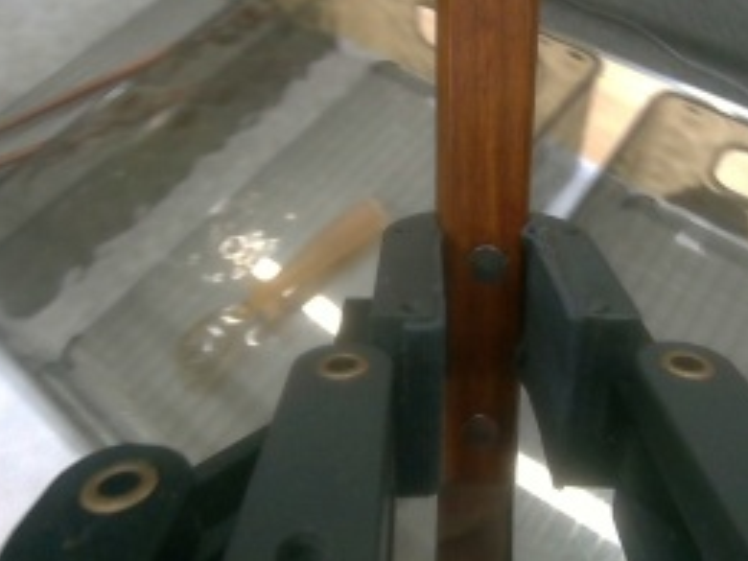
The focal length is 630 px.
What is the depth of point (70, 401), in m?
0.300
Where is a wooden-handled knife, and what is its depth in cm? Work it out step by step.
Pixel: (484, 165)
Edge pixels: (438, 221), (525, 221)
Size in the image = 525 − 438 = 87 px
Physical size ≈ 1.2 cm
Depth = focal length × physical size / size in the image = 630 × 1.2 / 87 = 8.7 cm
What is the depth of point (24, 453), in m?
0.288
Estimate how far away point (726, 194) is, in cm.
30.3
